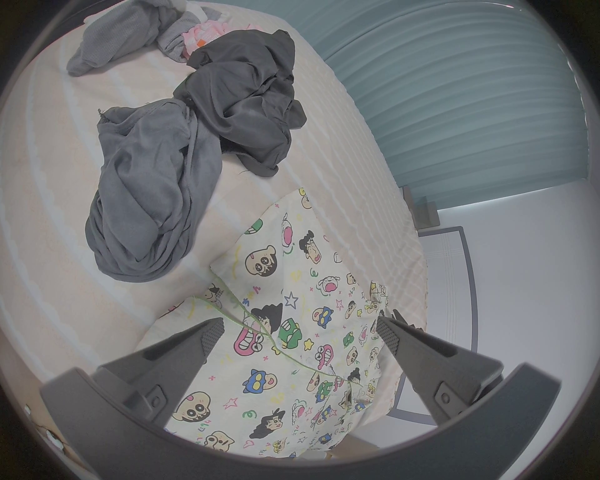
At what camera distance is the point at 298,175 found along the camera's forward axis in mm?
310

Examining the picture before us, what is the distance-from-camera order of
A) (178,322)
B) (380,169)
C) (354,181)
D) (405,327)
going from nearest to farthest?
(405,327) → (178,322) → (354,181) → (380,169)

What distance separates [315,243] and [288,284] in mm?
96

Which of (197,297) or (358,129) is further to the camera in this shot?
(358,129)

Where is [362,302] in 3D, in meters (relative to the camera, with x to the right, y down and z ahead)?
(0.168, 0.165, 0.397)

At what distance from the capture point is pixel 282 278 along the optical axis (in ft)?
0.753

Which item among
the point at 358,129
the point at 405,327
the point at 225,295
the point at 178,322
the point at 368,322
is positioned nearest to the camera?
the point at 405,327

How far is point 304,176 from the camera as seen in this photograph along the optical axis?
1.054 feet

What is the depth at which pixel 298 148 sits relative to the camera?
1.059ft

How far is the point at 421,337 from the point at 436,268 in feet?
4.756

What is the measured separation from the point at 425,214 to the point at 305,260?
1.590 m

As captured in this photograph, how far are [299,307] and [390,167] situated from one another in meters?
1.575

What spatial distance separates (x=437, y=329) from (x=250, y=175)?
4.341ft

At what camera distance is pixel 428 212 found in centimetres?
128.7

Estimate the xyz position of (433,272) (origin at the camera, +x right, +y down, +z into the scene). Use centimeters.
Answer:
(106.0, 25.4, 103.8)

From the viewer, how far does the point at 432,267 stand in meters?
1.065

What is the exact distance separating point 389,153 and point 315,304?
1.502 m

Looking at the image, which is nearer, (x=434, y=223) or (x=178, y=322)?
(x=178, y=322)

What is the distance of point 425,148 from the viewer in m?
1.029

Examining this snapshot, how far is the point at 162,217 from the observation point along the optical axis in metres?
0.108

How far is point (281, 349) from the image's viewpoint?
210mm

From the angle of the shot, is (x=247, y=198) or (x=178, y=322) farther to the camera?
(x=247, y=198)

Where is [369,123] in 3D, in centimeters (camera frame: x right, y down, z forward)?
(57.2, -95.5, 109.0)
